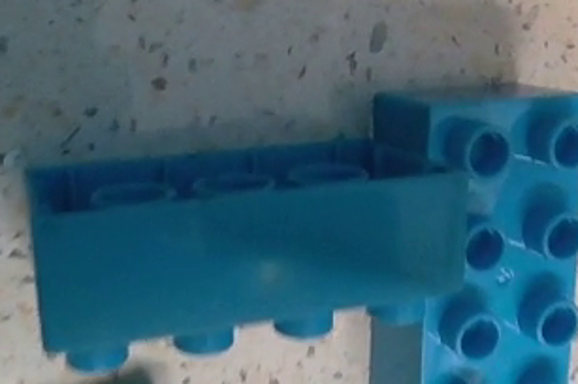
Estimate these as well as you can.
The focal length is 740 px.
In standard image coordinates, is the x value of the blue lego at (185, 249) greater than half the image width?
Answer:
No
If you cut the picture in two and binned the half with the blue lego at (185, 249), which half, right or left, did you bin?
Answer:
Left
